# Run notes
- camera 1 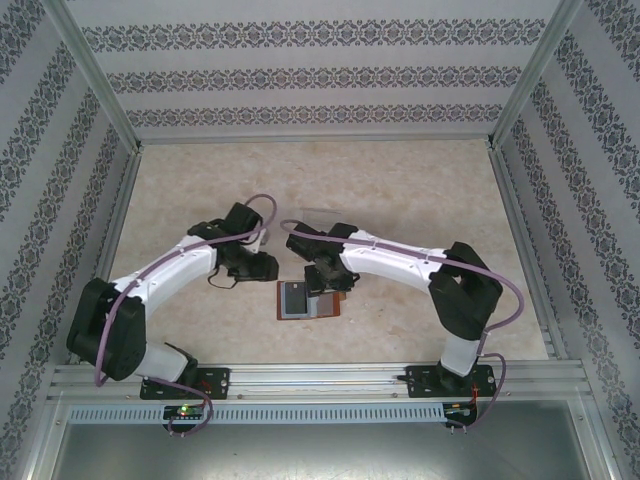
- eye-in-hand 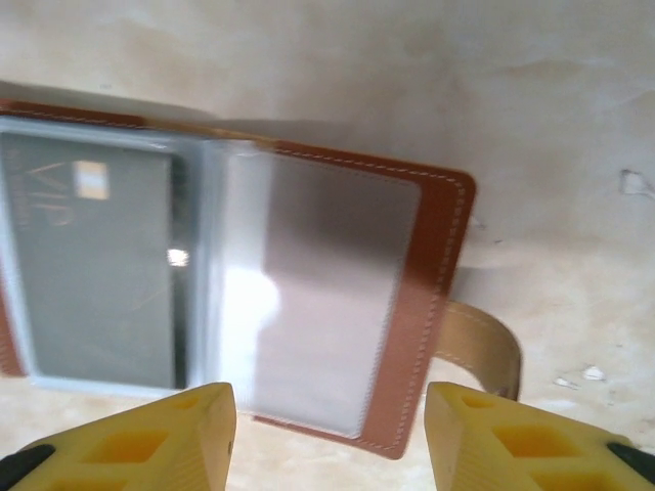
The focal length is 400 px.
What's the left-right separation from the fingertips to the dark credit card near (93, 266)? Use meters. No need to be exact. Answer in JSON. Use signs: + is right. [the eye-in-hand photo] {"right_m": -0.07}
